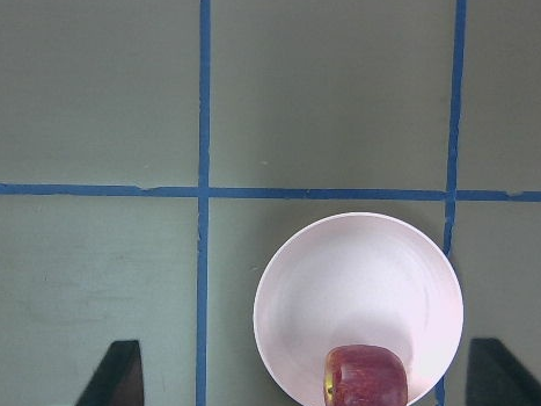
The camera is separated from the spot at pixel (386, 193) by 52.7 centimetres.
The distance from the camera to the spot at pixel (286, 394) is 53.5 centimetres.
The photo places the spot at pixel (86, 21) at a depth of 50.7 centimetres.
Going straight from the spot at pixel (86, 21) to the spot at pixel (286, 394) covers 40.7 centimetres.
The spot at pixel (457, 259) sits 53.3 centimetres from the camera.
